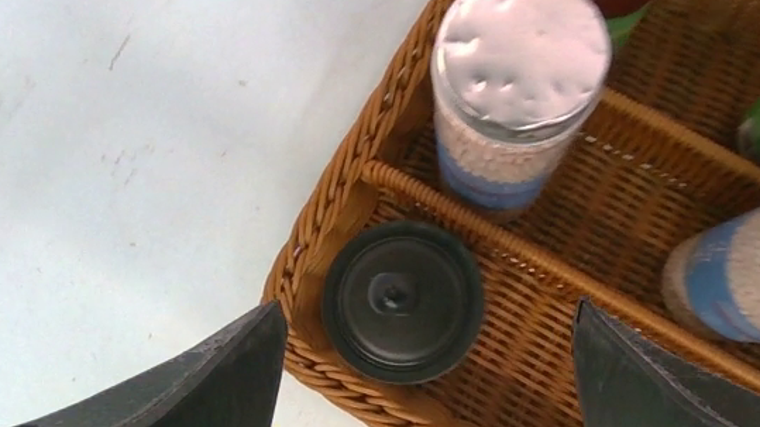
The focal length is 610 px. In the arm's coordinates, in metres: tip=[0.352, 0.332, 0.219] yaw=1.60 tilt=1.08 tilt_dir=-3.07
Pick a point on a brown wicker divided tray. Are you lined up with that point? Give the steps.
Brown wicker divided tray: pixel (649, 182)
Spot straight below the gripper: (443, 333)
Offset right in the image ≈ 0.111 m
Offset up in the image ≈ 0.090 m
Image right, in the arm's axes = (cos(yaw), sin(yaw)) = (cos(1.60), sin(1.60)) = (-0.029, 1.000)
Image up, in the arm's axes = (-sin(yaw), cos(yaw)) = (-1.000, -0.029)
Move = offset right * image right + offset up * image up = 0.111 * (-0.029, 1.000) + 0.090 * (-1.000, -0.029) = (-0.093, 0.108) m
Goal = tip + move = (0.352, 0.332) + (-0.093, 0.108) = (0.259, 0.440) m
Distance to move = sqrt((-0.093)^2 + 0.108^2) = 0.143 m
Lined up (within 0.02 m)? 0.143 >= 0.02, so no
